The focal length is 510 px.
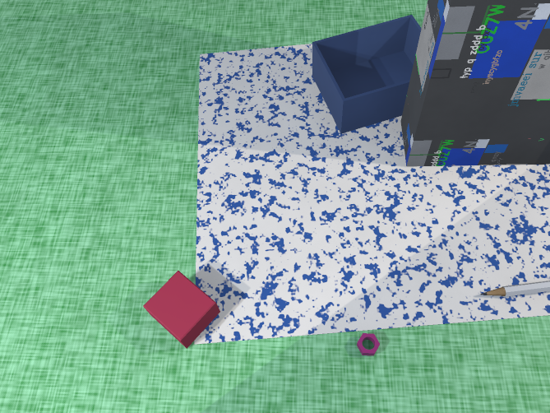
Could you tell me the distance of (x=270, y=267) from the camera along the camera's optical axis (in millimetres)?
472

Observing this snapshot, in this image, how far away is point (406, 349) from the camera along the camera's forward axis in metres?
0.428

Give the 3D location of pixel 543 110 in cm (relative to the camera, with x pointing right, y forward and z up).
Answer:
(22.9, 43.7, 8.2)

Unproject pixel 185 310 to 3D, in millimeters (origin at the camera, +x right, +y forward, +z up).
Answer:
(-74, 430, -86)

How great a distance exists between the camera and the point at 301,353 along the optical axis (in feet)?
1.418

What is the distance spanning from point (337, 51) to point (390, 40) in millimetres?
63

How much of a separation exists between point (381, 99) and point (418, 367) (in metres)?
0.256

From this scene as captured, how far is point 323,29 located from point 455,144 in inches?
9.43

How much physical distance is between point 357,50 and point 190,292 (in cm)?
32.3

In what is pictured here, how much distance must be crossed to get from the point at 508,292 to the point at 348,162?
0.624 feet

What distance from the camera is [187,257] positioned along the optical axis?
483 mm

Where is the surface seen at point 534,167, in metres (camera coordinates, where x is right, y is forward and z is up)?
(0.256, 0.506, 0.039)

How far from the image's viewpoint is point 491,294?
1.443 ft

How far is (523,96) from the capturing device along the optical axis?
0.423 meters

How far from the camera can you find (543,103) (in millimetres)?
429

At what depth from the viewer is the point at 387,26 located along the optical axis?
0.552 m

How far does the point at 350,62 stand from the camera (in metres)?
0.582
